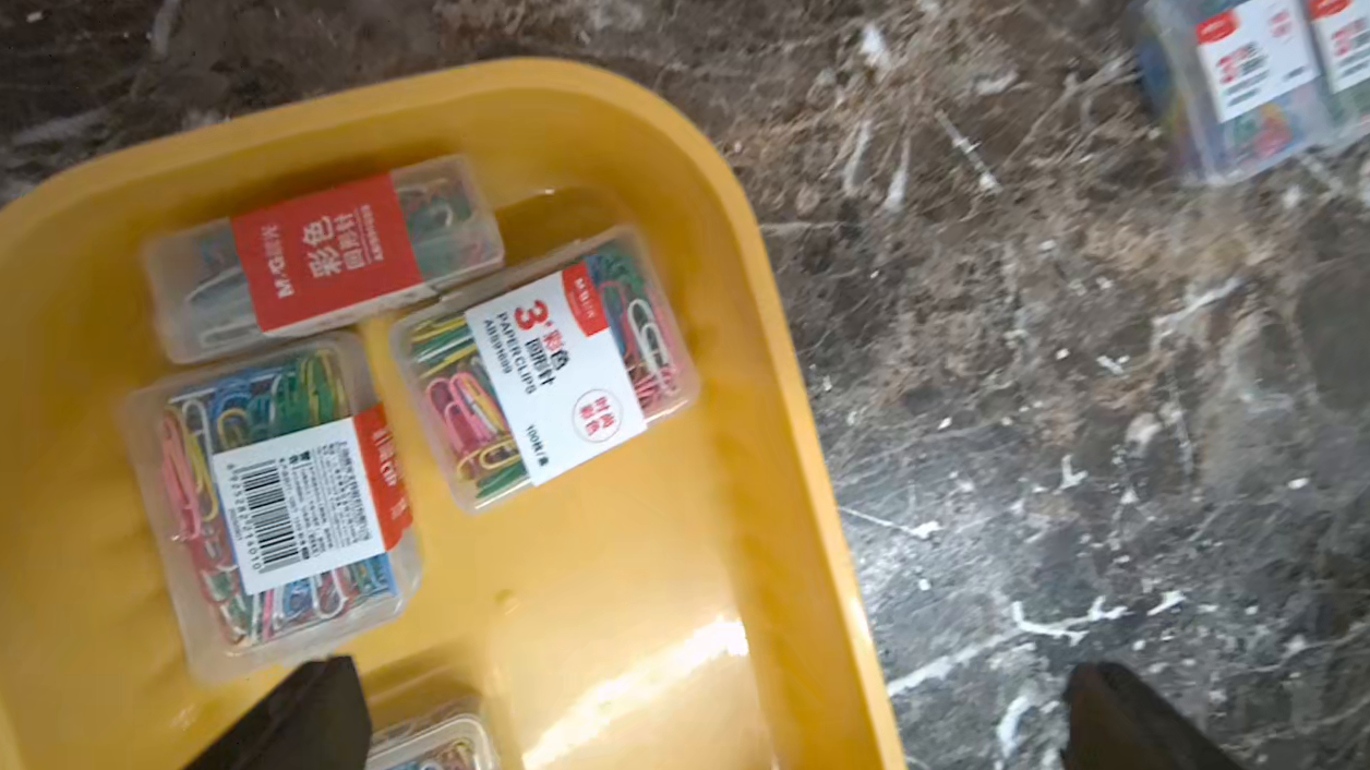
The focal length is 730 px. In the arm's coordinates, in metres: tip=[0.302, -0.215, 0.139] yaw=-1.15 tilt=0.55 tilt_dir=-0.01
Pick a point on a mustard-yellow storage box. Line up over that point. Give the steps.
Mustard-yellow storage box: at (635, 566)
Going straight down, the gripper lands at: (605, 475)
Gap right in the picture ≈ 0.009 m
Gap up in the picture ≈ -0.026 m
Picture right, in the arm's axes = (cos(yaw), sin(yaw)) = (cos(-1.15), sin(-1.15)) = (0.408, -0.913)
Picture up, in the arm's axes = (-sin(yaw), cos(yaw)) = (0.913, 0.408)
Move = gap right × picture right + gap up × picture up = 0.009 × (0.408, -0.913) + (-0.026) × (0.913, 0.408) = (-0.020, -0.019) m
New position = tip + move = (0.302, -0.215) + (-0.020, -0.019) = (0.282, -0.234) m
Distance to move = √((-0.020)² + (-0.019)²) = 0.028 m
Lined up before the move (within 0.02 m)? 0.028 ≥ 0.02, so no
